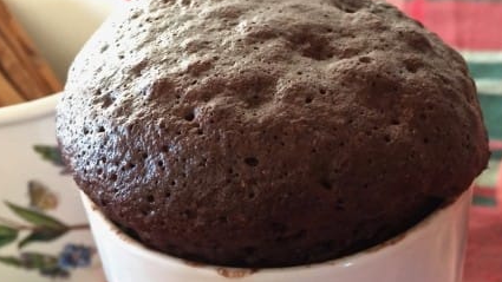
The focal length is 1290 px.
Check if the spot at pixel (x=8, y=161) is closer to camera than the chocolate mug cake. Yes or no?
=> no
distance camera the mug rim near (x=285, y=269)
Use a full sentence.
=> Along the camera's viewing axis, the mug rim near (x=285, y=269) is 28.4 centimeters out.
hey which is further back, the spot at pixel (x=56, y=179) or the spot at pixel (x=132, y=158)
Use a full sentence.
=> Given the spot at pixel (x=56, y=179) and the spot at pixel (x=132, y=158), the farther one from the lens is the spot at pixel (x=56, y=179).
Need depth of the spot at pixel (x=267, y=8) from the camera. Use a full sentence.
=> From the lens, the spot at pixel (x=267, y=8) is about 31.2 centimeters away.
